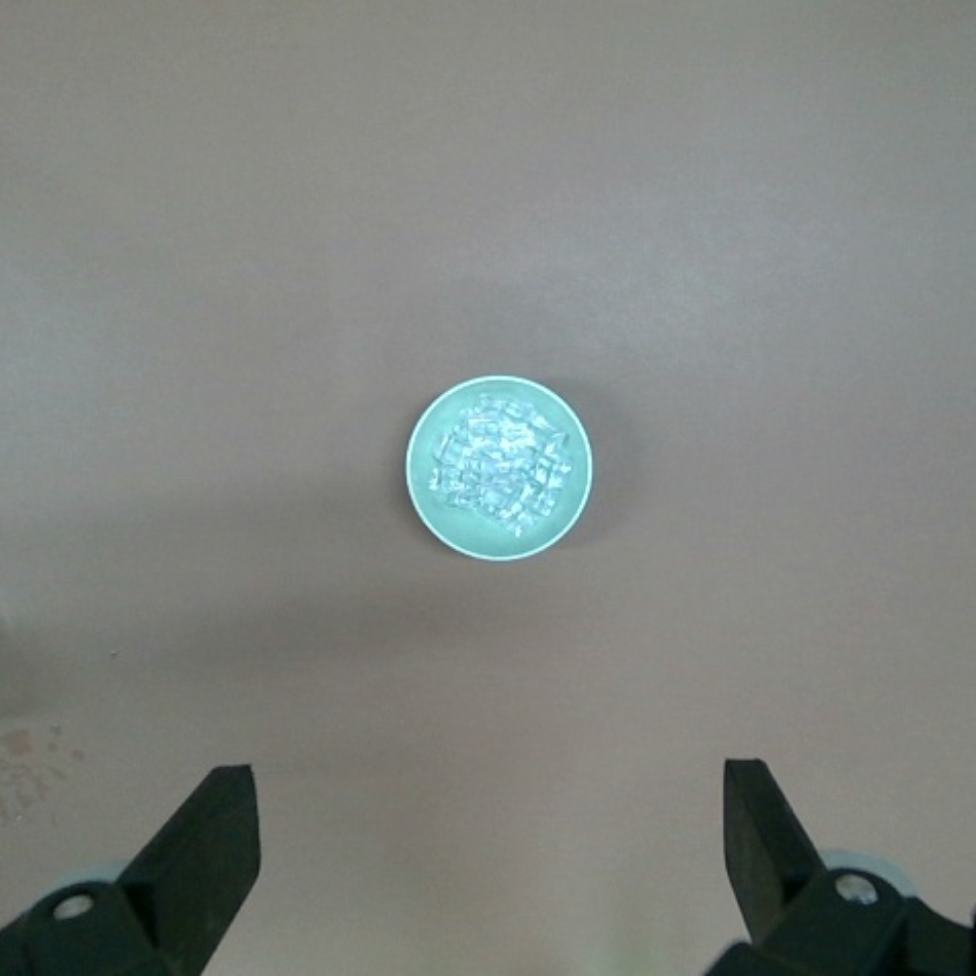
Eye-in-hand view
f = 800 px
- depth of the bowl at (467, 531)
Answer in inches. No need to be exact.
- 24 in.
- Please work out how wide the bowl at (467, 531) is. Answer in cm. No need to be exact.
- 14 cm.
